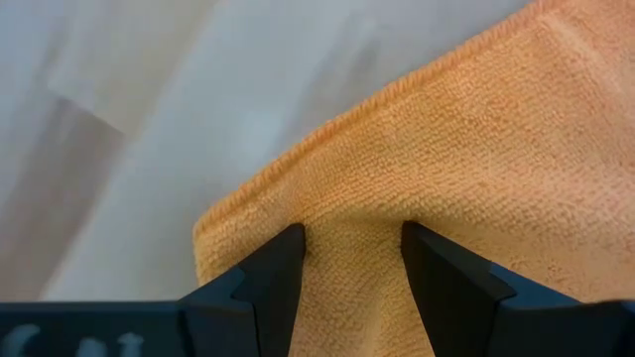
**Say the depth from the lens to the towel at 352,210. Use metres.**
I'd estimate 0.099 metres.

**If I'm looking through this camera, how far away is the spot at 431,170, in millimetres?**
Looks like 99 millimetres.

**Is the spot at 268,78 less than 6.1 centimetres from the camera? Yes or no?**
no

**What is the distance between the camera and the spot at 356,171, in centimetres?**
Roughly 10.0 centimetres.

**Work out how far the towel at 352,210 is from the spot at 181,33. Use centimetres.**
I get 7.7 centimetres.

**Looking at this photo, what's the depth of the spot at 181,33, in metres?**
Roughly 0.100 metres from the viewpoint.

